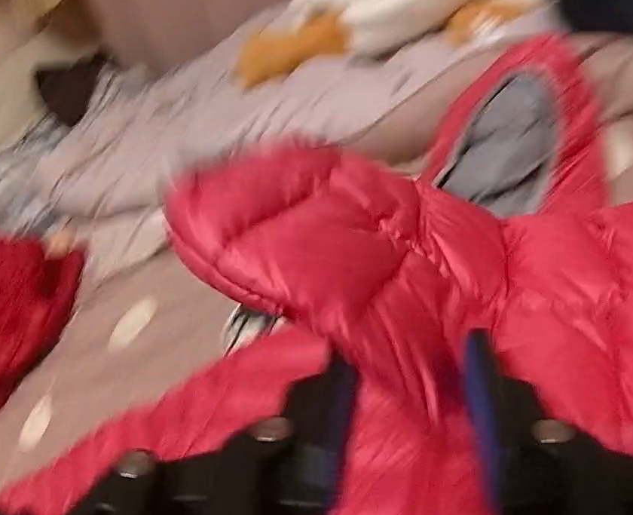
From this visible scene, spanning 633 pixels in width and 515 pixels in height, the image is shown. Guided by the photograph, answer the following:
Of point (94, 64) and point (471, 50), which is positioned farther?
point (94, 64)

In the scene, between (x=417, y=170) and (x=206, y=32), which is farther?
(x=206, y=32)

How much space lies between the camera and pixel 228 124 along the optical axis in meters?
0.71

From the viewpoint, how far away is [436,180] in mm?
365

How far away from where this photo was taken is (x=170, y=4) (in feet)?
4.27

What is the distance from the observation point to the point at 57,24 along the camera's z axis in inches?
56.72

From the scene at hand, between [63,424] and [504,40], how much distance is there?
622mm

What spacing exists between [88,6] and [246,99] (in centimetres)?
112.0

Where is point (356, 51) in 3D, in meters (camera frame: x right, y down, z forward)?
(0.047, -0.290, 0.609)

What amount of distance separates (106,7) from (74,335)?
131.3 cm

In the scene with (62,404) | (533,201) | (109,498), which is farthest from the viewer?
(62,404)

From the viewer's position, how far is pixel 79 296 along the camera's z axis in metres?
0.65

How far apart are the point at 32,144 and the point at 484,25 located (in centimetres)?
116.0

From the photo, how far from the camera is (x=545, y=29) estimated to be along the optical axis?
40.4 cm

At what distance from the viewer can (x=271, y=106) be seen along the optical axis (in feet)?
1.92

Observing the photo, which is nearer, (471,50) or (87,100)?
(471,50)

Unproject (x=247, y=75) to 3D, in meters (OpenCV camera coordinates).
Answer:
(-0.138, -0.331, 0.805)

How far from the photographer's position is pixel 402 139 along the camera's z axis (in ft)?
1.45

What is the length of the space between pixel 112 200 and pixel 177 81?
1.579 feet

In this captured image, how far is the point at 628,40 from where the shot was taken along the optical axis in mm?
355

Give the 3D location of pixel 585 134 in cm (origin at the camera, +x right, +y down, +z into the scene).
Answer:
(20.5, -9.5, 30.4)

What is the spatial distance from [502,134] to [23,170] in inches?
43.91

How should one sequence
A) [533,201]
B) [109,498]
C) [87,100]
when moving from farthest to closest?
1. [87,100]
2. [533,201]
3. [109,498]
